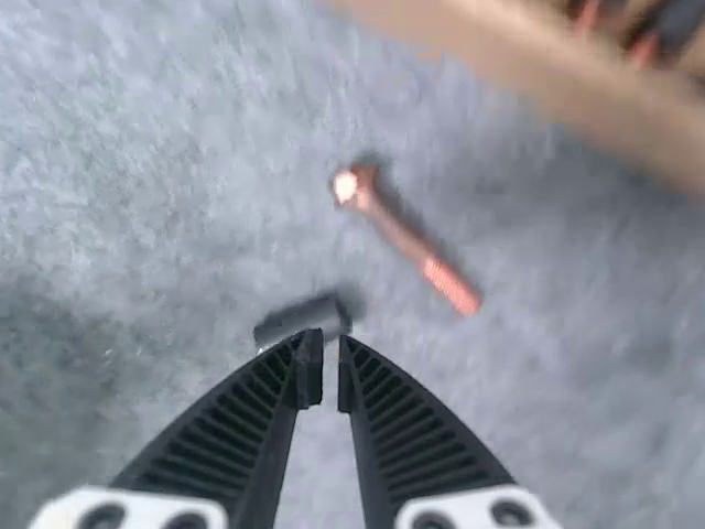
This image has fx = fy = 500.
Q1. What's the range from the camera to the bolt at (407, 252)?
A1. About 18.8 centimeters from the camera.

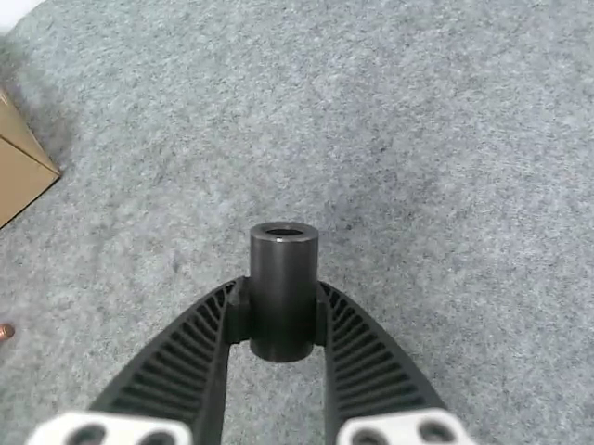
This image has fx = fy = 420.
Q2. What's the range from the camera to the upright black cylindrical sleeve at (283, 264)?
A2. About 11.9 centimeters from the camera.

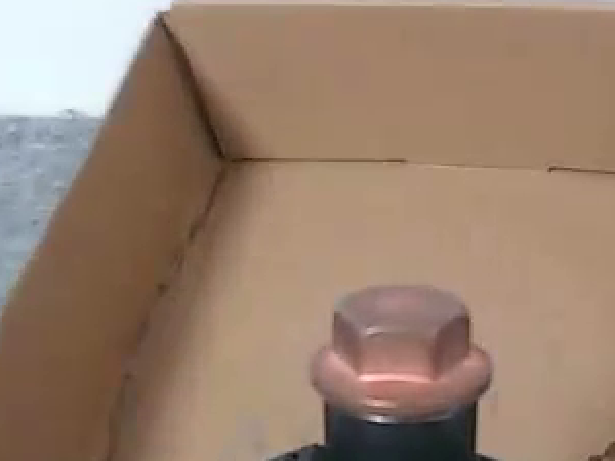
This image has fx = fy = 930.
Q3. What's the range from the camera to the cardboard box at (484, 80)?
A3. About 29.1 centimeters from the camera.

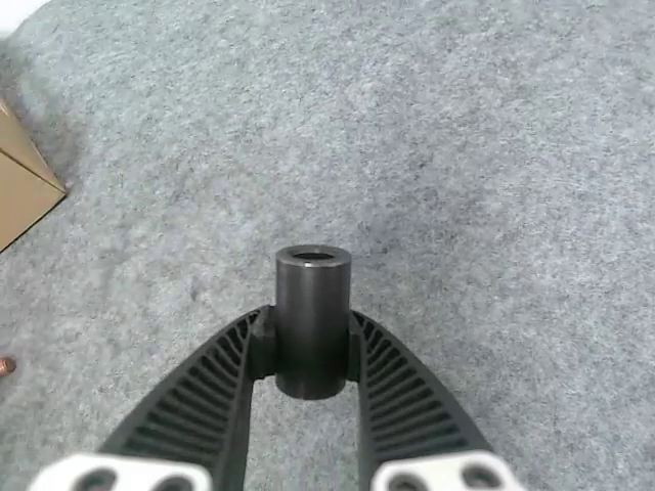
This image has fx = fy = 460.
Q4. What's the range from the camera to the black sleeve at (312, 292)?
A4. About 12.0 centimeters from the camera.

